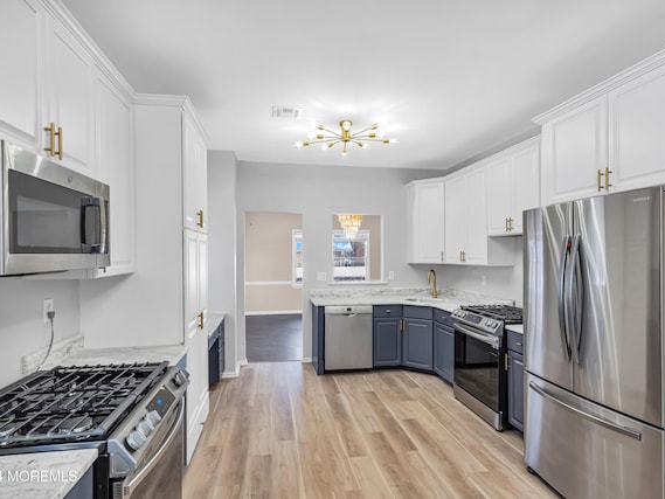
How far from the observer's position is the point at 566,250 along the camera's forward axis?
7.15 ft

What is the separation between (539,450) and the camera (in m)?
2.41

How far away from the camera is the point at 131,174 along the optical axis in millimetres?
2399

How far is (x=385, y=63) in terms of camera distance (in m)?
2.37

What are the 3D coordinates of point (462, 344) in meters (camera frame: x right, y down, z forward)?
(1.27, 0.92, 3.63)

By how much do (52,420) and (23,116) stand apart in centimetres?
109

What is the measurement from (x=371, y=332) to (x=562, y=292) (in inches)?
105

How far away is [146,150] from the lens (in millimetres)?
2459

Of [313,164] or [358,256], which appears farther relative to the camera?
[358,256]

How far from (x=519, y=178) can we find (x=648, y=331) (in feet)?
6.57

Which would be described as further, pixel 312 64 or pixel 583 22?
pixel 312 64

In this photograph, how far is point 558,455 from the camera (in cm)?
226

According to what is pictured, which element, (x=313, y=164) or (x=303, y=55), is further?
(x=313, y=164)

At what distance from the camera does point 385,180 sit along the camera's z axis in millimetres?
5297

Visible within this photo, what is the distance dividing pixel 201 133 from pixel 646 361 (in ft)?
10.7

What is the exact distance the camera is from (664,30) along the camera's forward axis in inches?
78.8

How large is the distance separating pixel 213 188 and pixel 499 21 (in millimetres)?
3436

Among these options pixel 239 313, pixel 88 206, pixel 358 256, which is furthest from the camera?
pixel 358 256

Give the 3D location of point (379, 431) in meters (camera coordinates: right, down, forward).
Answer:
(0.39, 1.51, 3.09)

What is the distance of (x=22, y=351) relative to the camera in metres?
1.81

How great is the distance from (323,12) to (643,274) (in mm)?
2014

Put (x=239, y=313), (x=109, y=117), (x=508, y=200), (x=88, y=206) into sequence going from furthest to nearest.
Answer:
(x=239, y=313) > (x=508, y=200) > (x=109, y=117) > (x=88, y=206)

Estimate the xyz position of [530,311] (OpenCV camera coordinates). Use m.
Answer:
(1.33, 0.42, 2.51)
